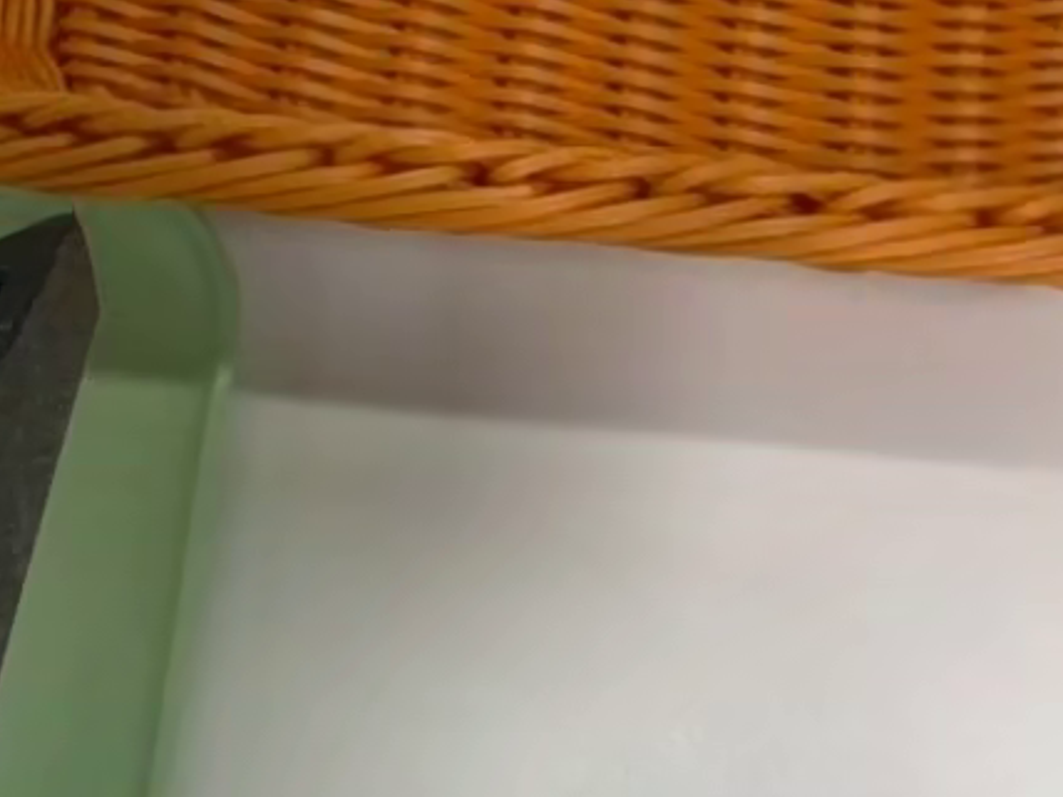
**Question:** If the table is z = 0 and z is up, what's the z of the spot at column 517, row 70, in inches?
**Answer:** 0.6 inches

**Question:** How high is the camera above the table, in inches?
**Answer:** 12.6 inches

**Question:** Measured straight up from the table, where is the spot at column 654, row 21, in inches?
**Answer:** 0.6 inches

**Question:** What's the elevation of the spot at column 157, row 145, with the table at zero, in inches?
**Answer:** 3.5 inches

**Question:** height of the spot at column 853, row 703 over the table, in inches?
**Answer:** 0.0 inches

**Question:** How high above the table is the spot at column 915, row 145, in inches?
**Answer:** 0.6 inches

